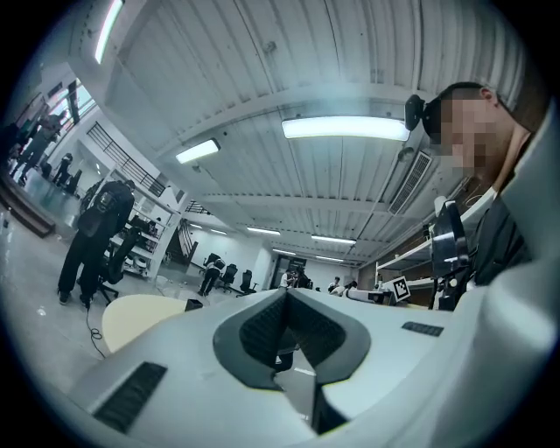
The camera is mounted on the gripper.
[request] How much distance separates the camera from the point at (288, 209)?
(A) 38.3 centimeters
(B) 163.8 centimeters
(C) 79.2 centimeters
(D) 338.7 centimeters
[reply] (D) 338.7 centimeters
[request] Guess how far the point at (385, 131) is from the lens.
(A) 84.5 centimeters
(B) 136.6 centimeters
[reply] (A) 84.5 centimeters
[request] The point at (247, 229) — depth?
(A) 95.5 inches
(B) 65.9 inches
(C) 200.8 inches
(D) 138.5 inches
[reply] (C) 200.8 inches
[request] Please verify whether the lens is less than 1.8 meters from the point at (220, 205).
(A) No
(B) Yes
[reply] (A) No
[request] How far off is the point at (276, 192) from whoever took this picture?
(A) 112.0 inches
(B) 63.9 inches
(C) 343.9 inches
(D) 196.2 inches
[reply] (A) 112.0 inches
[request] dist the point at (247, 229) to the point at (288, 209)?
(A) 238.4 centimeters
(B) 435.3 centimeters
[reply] (A) 238.4 centimeters
